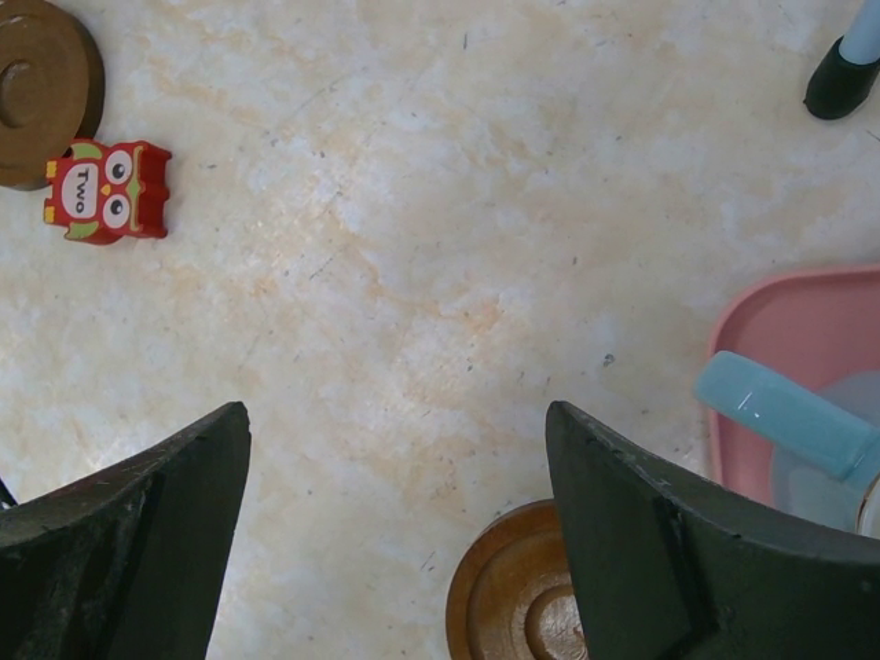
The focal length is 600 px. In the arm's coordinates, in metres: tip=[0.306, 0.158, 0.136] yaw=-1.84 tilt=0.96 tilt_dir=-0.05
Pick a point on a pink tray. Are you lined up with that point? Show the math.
Pink tray: at (847, 310)
Going straight down, the gripper lands at: (482, 395)
Error right in the image ~ 0.141 m
Error up in the image ~ 0.035 m
Image right, in the arm's axes = (cos(yaw), sin(yaw)) = (cos(-1.84), sin(-1.84)) = (-0.266, -0.964)
Image up, in the arm's axes = (-sin(yaw), cos(yaw)) = (0.964, -0.266)
Move = error right * image right + error up * image up = 0.141 * (-0.266, -0.964) + 0.035 * (0.964, -0.266) = (-0.004, -0.145) m
New position = tip + move = (0.306, 0.158) + (-0.004, -0.145) = (0.302, 0.013) m
Length of the move = sqrt((-0.004)**2 + (-0.145)**2) = 0.145 m
Lined up (within 0.02 m)? 0.145 >= 0.02, so no
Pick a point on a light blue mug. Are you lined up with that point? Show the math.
Light blue mug: at (792, 413)
Going straight down, the gripper lands at: (482, 395)
Error right in the image ~ 0.093 m
Error up in the image ~ 0.002 m
Image right, in the arm's axes = (cos(yaw), sin(yaw)) = (cos(-1.84), sin(-1.84)) = (-0.266, -0.964)
Image up, in the arm's axes = (-sin(yaw), cos(yaw)) = (0.964, -0.266)
Move = error right * image right + error up * image up = 0.093 * (-0.266, -0.964) + 0.002 * (0.964, -0.266) = (-0.023, -0.090) m
New position = tip + move = (0.306, 0.158) + (-0.023, -0.090) = (0.283, 0.068) m
Length of the move = sqrt((-0.023)**2 + (-0.090)**2) = 0.093 m
Lined up (within 0.02 m)? 0.093 >= 0.02, so no
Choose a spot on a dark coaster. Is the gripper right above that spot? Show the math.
Dark coaster: at (25, 91)
Going straight down, the gripper lands at: (482, 395)
Error right in the image ~ -0.267 m
Error up in the image ~ 0.172 m
Image right, in the arm's axes = (cos(yaw), sin(yaw)) = (cos(-1.84), sin(-1.84)) = (-0.266, -0.964)
Image up, in the arm's axes = (-sin(yaw), cos(yaw)) = (0.964, -0.266)
Move = error right * image right + error up * image up = -0.267 * (-0.266, -0.964) + 0.172 * (0.964, -0.266) = (0.237, 0.212) m
New position = tip + move = (0.306, 0.158) + (0.237, 0.212) = (0.543, 0.370) m
Length of the move = sqrt(0.237**2 + 0.212**2) = 0.318 m
Lined up (within 0.02 m)? 0.318 >= 0.02, so no
